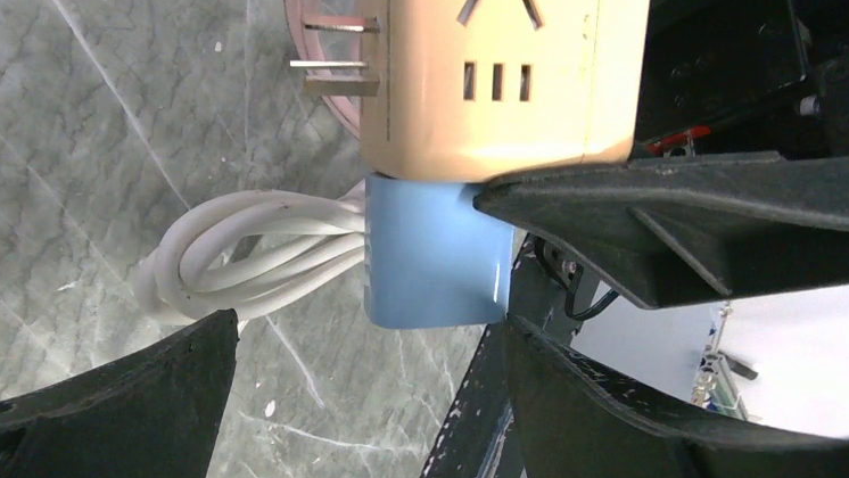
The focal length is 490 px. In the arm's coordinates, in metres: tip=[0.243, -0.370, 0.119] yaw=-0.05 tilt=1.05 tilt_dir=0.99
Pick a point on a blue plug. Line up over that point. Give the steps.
Blue plug: pixel (435, 256)
Where the gripper would land: (369, 322)
Gap right in the image: about 0.000 m
Gap up in the image: about 0.020 m
Image right, in the arm's axes = (cos(yaw), sin(yaw)) = (cos(-0.05), sin(-0.05)) = (0.999, -0.050)
Image up, in the arm's axes = (-sin(yaw), cos(yaw)) = (0.050, 0.999)
Move = gap right * image right + gap up * image up = 0.000 * (0.999, -0.050) + 0.020 * (0.050, 0.999) = (0.001, 0.020) m
Goal = tip + move = (0.243, -0.370) + (0.001, 0.020) = (0.244, -0.350) m
Length of the move = sqrt(0.001^2 + 0.020^2) = 0.02002 m
Lined up already (within 0.02 m)? 0.02002 >= 0.02, so no
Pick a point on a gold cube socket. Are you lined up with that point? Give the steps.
Gold cube socket: pixel (500, 81)
Where the gripper would land: (369, 322)
Gap right in the image: about -0.008 m, after correcting for the viewing angle (in raw pixels, the point is right of the landing spot)
Gap up in the image: about 0.058 m
Image right, in the arm's axes = (cos(yaw), sin(yaw)) = (cos(-0.05), sin(-0.05)) = (0.999, -0.050)
Image up, in the arm's axes = (-sin(yaw), cos(yaw)) = (0.050, 0.999)
Move = gap right * image right + gap up * image up = -0.008 * (0.999, -0.050) + 0.058 * (0.050, 0.999) = (-0.005, 0.058) m
Goal = tip + move = (0.243, -0.370) + (-0.005, 0.058) = (0.238, -0.312) m
Length of the move = sqrt((-0.005)^2 + 0.058^2) = 0.058 m
Lined up (within 0.02 m)? 0.058 >= 0.02, so no
